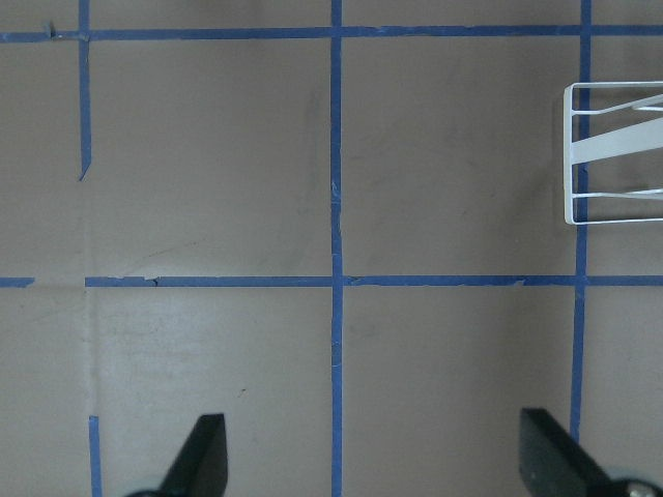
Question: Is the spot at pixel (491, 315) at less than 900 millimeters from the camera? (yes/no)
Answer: Yes.

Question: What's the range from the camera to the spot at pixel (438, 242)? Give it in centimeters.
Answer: 46.9

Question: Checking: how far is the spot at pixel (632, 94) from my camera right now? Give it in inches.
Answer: 17.9

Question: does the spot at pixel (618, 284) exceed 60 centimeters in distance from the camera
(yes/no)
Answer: No.

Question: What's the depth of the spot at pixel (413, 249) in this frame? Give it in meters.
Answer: 0.470

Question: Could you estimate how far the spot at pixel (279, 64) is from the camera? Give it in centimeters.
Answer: 46.0

